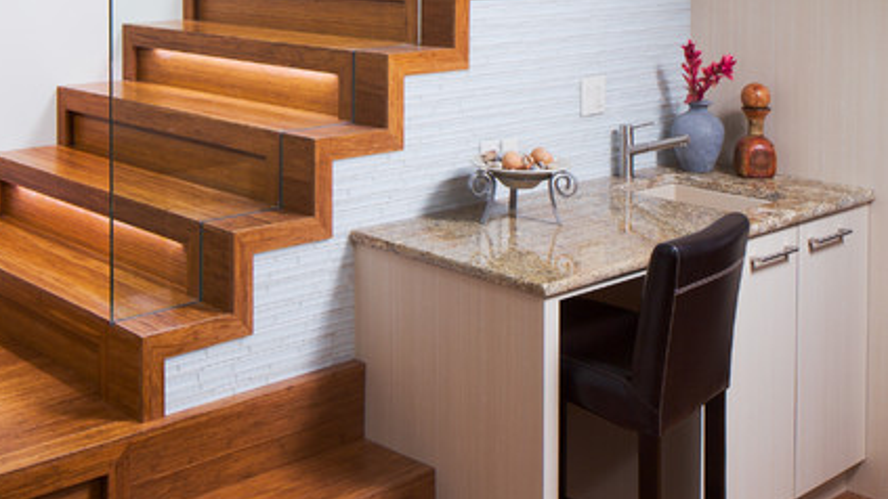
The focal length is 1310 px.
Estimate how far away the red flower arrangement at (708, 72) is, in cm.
371.9
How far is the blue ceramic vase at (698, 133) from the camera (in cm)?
367.0
